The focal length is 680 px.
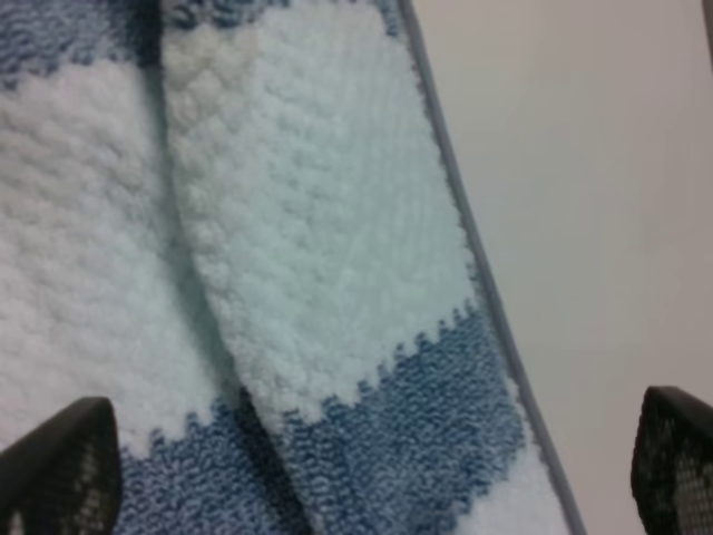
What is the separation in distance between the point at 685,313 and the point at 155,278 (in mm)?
227

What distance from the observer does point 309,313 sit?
6.36 inches

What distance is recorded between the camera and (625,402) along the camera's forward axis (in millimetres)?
274

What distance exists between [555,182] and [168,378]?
16.0 cm

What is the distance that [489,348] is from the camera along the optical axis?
20.3 centimetres

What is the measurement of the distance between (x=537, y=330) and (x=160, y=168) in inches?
6.00

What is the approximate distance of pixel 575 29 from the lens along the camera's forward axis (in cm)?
26.9

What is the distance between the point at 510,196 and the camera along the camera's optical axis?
0.245 metres

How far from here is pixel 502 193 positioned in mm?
244

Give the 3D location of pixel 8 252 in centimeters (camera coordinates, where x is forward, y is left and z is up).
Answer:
(16.2, 8.3, 0.4)

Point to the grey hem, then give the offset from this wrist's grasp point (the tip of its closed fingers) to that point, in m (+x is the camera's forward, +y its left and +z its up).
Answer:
(472, 234), offset (0.118, -0.037, 0.042)

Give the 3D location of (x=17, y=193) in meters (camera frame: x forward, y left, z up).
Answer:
(0.162, 0.081, 0.018)

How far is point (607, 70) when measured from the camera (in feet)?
0.909

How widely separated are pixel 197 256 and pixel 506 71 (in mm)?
141

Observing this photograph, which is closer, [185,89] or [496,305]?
[185,89]

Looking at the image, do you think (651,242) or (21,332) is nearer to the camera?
(21,332)

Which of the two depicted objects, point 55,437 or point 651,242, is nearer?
point 55,437

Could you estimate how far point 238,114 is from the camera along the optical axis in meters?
0.158
